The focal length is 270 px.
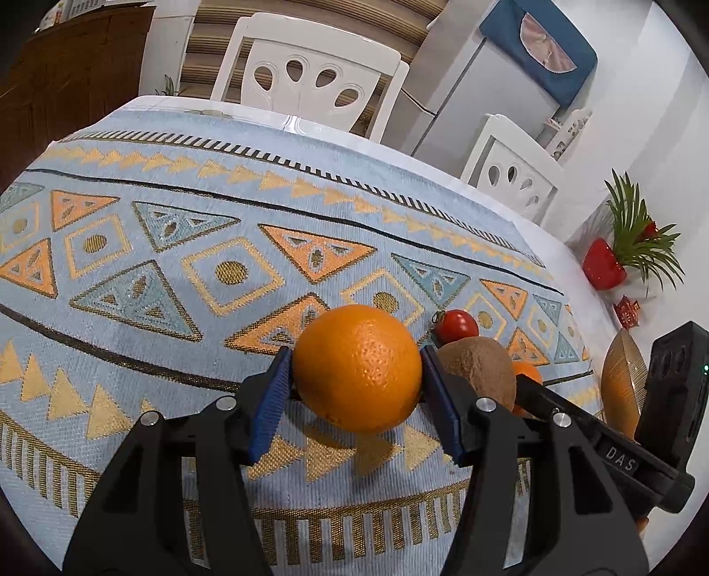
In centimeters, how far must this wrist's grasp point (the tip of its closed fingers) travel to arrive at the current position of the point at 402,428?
5.2

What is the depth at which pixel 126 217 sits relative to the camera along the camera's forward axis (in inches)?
5.20

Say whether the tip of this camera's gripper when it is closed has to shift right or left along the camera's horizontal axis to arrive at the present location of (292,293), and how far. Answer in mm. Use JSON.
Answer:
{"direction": "left", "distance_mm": 36}

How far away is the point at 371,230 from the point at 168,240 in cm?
15.0

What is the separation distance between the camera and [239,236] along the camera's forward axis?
16.4 cm

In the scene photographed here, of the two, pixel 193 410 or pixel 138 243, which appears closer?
pixel 193 410

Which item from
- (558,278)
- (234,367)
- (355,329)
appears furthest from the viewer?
(558,278)

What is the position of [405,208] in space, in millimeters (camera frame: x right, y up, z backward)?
(51, 76, -266)

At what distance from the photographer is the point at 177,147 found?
18.9 cm

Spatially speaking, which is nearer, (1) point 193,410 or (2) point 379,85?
(1) point 193,410

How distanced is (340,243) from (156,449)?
170 millimetres

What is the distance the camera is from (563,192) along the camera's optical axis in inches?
25.63

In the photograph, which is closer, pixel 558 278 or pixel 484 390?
pixel 484 390

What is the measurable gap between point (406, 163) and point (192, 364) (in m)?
0.397

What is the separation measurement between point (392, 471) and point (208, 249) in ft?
0.536

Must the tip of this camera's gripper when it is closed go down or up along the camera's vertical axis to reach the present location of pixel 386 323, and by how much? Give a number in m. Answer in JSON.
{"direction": "up", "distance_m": 0.020}

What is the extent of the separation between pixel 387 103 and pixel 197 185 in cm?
47.0

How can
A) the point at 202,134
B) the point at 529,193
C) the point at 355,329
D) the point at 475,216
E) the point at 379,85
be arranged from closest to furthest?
1. the point at 355,329
2. the point at 202,134
3. the point at 475,216
4. the point at 379,85
5. the point at 529,193

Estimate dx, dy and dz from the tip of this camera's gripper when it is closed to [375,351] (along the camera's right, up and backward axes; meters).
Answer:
(0.007, 0.011, 0.037)

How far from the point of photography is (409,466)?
12.1 cm

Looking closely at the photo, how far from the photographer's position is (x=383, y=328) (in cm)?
10.2

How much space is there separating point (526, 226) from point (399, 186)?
14.92 inches

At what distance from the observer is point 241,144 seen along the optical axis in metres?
0.231

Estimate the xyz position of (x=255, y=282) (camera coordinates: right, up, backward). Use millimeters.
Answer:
(-57, 1, -151)

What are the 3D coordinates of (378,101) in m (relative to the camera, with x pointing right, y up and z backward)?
(0.052, 0.403, -0.505)

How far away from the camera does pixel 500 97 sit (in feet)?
2.524

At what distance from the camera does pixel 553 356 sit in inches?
9.14
